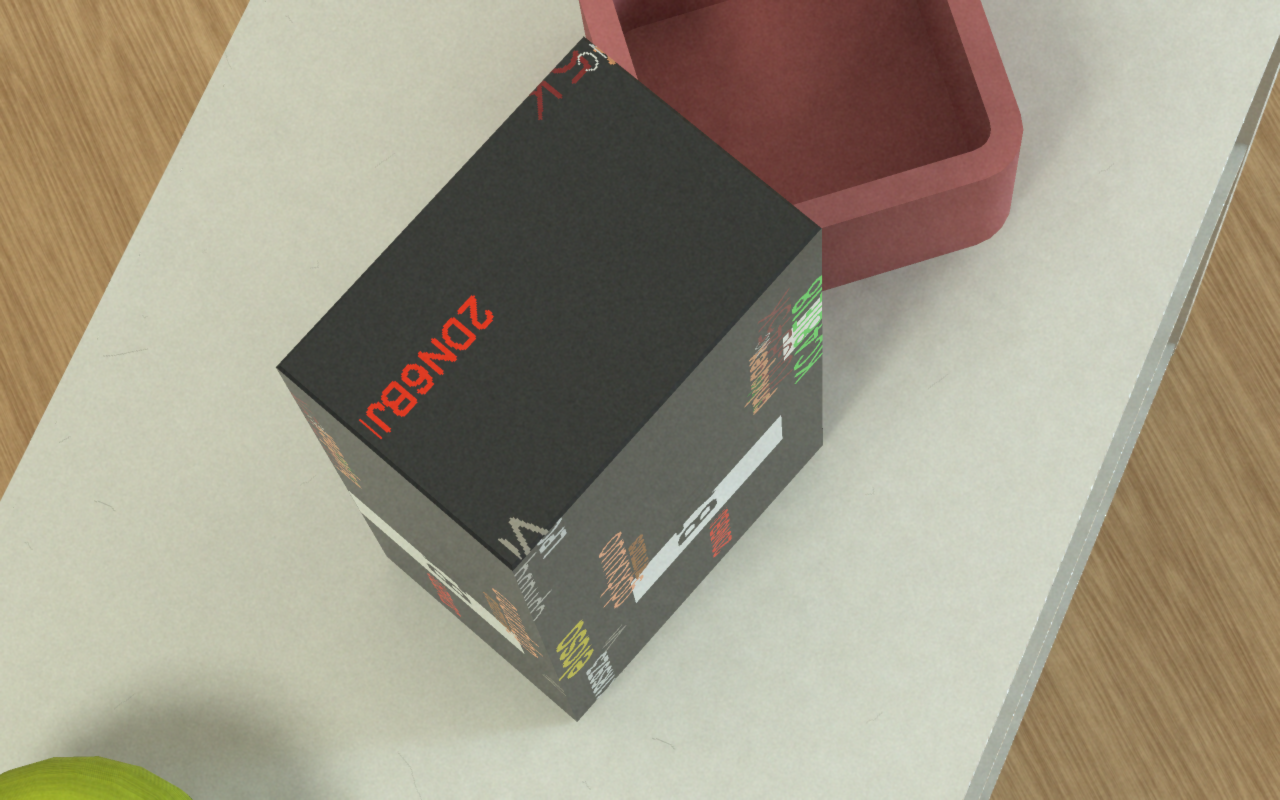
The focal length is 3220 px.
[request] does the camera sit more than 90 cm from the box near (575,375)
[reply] no
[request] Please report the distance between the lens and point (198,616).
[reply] approximately 81.9 cm
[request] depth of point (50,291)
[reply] approximately 135.8 cm
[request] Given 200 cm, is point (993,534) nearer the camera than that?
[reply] yes
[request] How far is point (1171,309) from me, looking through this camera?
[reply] approximately 106.9 cm
